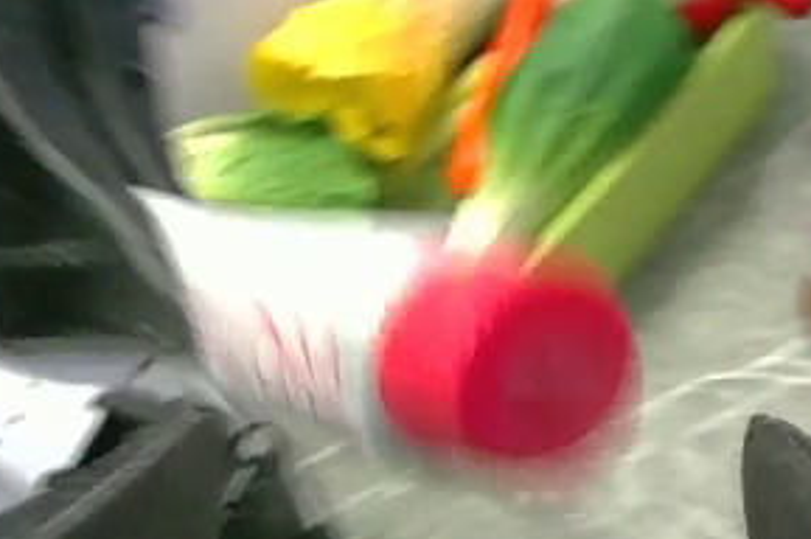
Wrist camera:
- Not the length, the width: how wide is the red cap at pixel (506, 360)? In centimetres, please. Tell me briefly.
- 3.1 centimeters or so.
